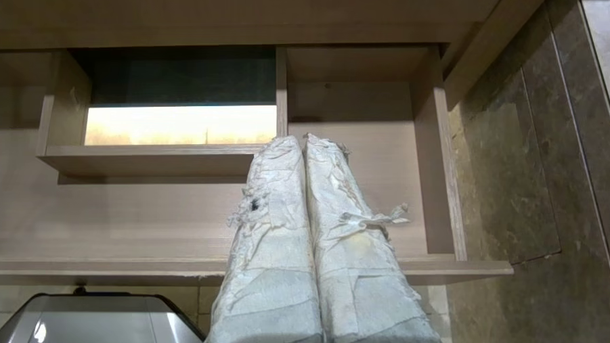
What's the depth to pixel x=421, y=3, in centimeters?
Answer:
Approx. 63.0 centimeters
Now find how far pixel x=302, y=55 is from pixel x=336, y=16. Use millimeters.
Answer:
Approx. 147 millimeters
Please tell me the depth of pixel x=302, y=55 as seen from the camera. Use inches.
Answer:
Approx. 30.8 inches
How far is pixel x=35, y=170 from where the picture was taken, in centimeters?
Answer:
Approx. 78.0 centimeters
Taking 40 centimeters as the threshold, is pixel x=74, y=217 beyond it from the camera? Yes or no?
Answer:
Yes
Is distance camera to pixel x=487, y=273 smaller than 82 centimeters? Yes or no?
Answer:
Yes
